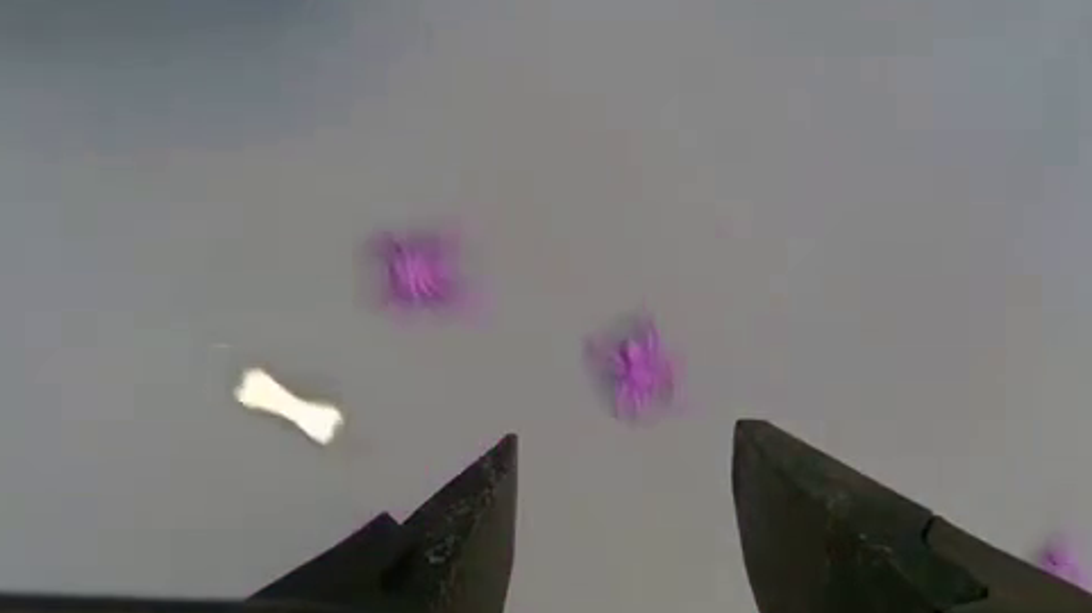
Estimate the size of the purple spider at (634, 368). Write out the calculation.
True size ≈ 2.7 cm
Edge pixels: (618, 333), (654, 412)
Apparent size = √((654 − 618)² + (412 − 333)²) = 87 px
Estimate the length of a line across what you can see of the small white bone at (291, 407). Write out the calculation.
True size ≈ 2.6 cm
Edge pixels: (241, 382), (337, 430)
Apparent size = √((337 − 241)² + (430 − 382)²) = 107 px
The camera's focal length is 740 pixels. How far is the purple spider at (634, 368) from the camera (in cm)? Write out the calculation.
Depth = focal length × true size / apparent size = 740 × 2.7 / 87 = 23.0 cm
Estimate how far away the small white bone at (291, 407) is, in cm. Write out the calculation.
Depth = focal length × true size / apparent size = 740 × 2.6 / 107 = 18.0 cm
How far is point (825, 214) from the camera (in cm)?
27.0
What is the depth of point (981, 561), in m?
0.064
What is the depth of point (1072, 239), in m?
0.326
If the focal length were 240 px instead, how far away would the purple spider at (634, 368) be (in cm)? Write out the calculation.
Depth = focal length × true size / apparent size = 240 × 2.7 / 87 = 7.4 cm
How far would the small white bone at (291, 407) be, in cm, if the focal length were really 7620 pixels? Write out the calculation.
Depth = focal length × true size / apparent size = 7620 × 2.6 / 107 = 185.2 cm
